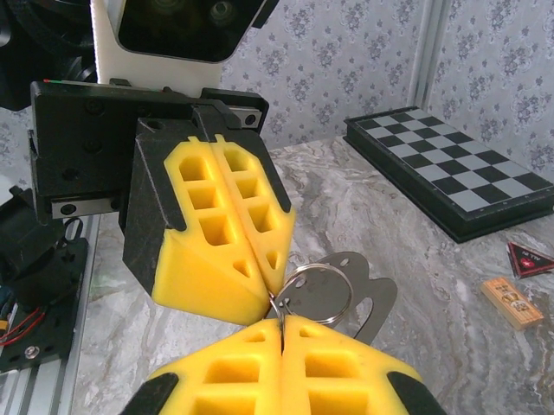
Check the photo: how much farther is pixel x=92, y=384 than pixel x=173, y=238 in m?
Around 0.250 m.
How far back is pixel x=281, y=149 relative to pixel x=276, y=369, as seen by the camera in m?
Around 0.655 m.
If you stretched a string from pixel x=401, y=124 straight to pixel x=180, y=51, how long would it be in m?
Around 0.645 m.
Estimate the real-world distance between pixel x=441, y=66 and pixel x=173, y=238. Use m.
Around 0.827 m.
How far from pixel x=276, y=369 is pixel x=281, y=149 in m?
Around 0.674 m.
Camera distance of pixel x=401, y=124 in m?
Around 0.690 m.
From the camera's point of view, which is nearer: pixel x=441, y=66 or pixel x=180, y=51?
Pixel x=180, y=51.
